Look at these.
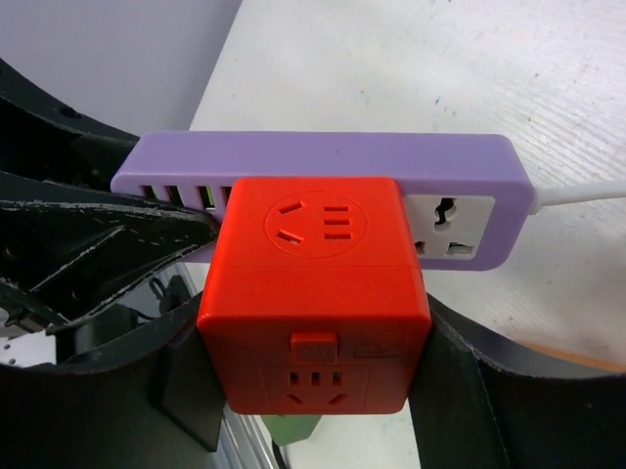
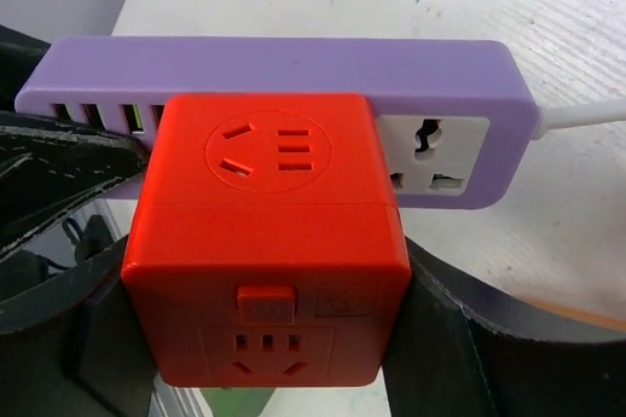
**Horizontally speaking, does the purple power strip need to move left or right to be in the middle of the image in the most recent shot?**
right

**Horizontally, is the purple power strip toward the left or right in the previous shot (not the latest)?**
left

